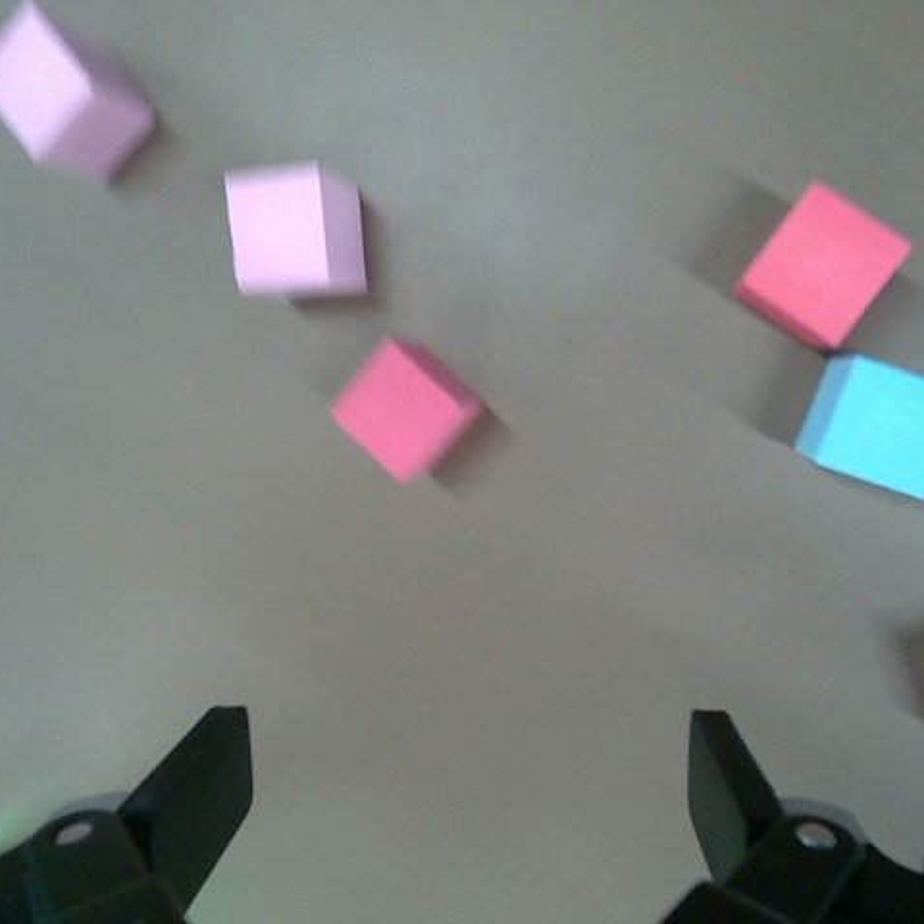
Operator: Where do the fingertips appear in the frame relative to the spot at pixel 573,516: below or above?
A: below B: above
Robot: A
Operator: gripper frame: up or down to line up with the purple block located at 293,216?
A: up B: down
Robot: A
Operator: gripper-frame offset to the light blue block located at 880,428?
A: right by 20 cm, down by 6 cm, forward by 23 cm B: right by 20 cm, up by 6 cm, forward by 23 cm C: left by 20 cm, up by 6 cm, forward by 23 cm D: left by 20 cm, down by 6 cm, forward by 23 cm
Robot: B
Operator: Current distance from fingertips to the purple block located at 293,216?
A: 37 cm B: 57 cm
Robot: A
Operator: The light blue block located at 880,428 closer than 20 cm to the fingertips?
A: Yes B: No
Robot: B
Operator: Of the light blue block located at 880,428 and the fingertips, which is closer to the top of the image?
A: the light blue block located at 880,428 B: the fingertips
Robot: A
